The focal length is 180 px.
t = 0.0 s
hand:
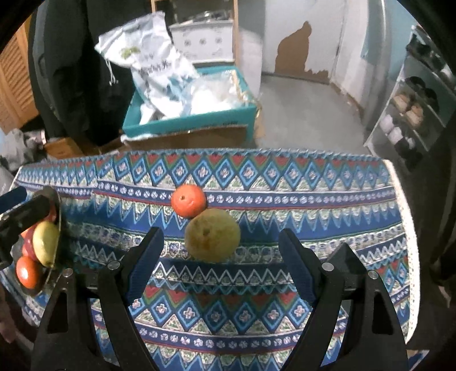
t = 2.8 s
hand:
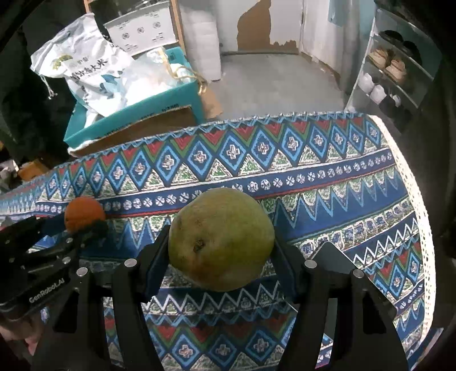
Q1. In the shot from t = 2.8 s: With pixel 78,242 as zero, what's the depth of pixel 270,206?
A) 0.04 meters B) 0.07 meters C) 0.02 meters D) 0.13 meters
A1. B

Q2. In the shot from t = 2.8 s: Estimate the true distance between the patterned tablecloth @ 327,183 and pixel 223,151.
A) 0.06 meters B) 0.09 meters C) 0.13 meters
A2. C

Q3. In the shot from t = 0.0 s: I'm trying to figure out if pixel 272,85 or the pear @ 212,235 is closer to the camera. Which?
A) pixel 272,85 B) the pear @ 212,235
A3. B

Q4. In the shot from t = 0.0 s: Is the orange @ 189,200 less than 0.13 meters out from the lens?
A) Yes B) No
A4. B

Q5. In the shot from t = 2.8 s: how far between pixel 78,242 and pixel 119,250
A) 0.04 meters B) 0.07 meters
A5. B

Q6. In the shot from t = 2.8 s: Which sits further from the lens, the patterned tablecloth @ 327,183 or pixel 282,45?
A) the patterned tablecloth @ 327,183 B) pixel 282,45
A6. B

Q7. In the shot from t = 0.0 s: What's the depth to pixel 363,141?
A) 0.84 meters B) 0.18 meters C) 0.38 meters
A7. A

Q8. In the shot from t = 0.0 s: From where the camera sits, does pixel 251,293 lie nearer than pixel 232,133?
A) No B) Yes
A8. B

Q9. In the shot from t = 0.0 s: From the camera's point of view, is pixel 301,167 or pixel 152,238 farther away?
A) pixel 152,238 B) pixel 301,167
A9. B

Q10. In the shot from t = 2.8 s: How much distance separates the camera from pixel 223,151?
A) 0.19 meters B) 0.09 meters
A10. A

